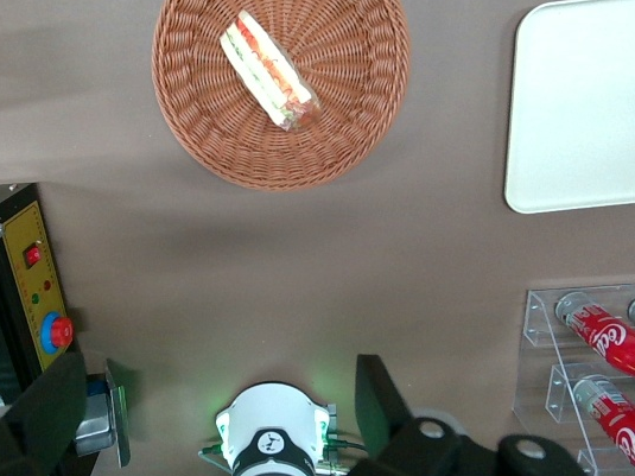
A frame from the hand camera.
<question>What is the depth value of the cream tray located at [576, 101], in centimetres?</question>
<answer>It's about 58 cm away.</answer>
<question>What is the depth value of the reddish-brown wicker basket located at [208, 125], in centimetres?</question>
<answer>It's about 59 cm away.</answer>
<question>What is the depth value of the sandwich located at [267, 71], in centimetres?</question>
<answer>It's about 48 cm away.</answer>
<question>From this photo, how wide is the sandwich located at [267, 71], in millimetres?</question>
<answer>About 52 mm across.</answer>
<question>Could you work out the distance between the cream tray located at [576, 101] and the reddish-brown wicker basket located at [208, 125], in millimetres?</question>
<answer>It comes to 469 mm.</answer>
